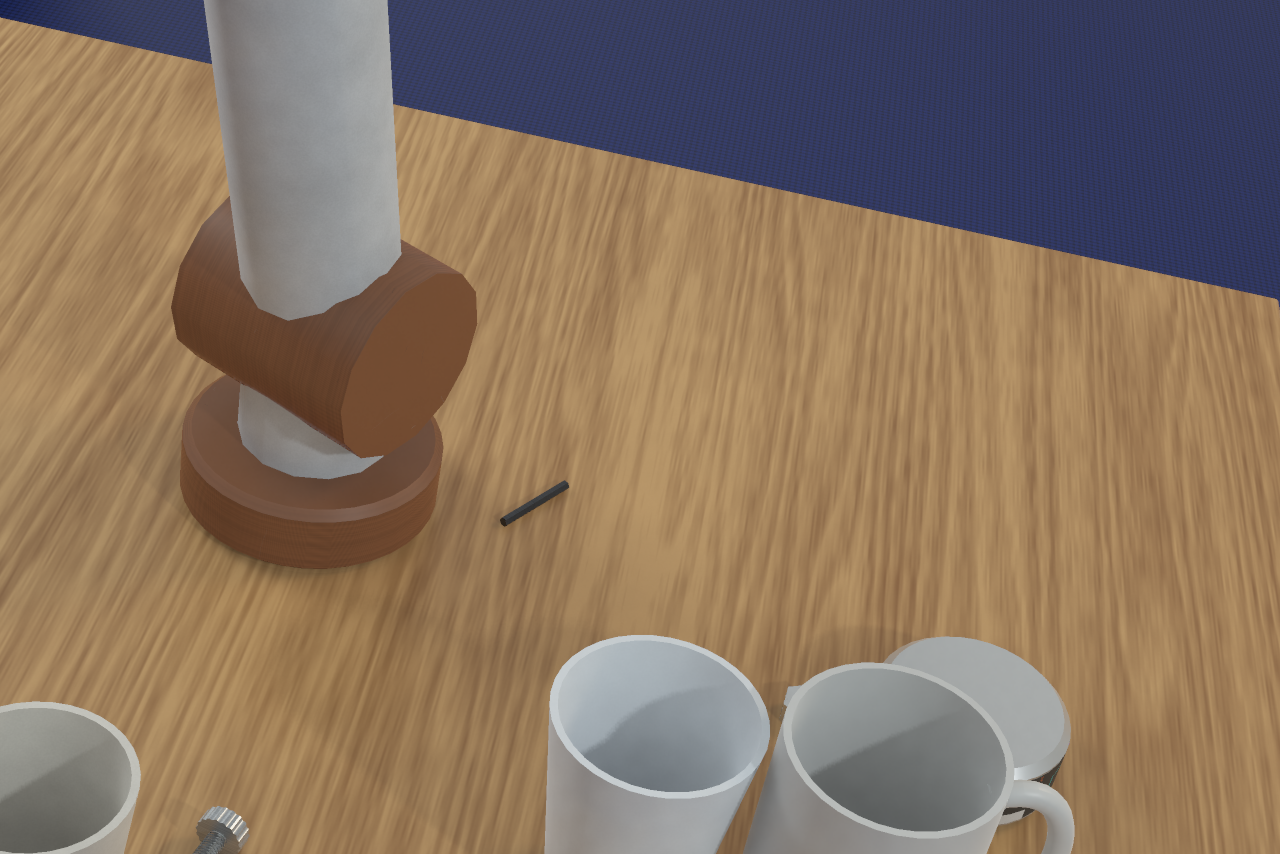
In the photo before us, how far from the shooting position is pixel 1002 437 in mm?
1121

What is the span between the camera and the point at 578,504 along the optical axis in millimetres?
1021

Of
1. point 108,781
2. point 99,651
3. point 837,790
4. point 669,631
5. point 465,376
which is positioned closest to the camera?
point 108,781

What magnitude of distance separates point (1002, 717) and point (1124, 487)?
0.240m

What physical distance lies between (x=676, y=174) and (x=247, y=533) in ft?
1.405

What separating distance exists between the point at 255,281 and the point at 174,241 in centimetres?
26.3

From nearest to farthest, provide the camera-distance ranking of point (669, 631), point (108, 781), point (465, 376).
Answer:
point (108, 781) → point (669, 631) → point (465, 376)

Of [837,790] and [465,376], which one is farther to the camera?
[465,376]

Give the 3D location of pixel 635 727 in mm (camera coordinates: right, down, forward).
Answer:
(-2, 116, 831)

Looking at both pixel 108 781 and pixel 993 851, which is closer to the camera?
pixel 108 781

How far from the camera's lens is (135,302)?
42.74 inches

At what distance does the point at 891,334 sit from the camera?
1.178 metres

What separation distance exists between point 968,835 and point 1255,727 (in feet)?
0.945

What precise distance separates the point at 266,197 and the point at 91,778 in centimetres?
23.3

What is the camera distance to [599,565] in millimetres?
990

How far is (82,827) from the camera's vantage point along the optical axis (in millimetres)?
782

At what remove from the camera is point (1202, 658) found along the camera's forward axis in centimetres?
101.1

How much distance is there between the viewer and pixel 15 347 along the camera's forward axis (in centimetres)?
104.2

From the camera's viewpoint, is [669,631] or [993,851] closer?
[993,851]

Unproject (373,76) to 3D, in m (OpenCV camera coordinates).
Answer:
(-0.101, -0.133, 0.816)

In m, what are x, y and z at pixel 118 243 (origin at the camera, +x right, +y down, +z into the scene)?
(-0.271, -0.095, 1.123)

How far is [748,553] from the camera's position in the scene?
1.014 meters

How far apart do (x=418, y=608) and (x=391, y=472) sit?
0.205 feet
